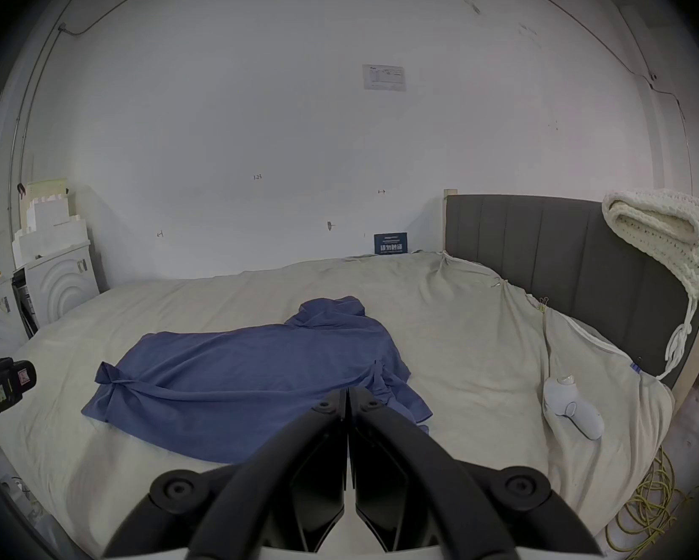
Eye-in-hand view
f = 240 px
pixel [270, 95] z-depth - 0.942 metres
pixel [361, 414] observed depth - 0.078 metres
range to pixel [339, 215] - 1.170 metres
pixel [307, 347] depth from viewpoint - 0.468 metres
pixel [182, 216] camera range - 1.078 metres
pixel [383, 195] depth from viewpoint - 1.161 metres
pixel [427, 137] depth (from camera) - 1.080 metres
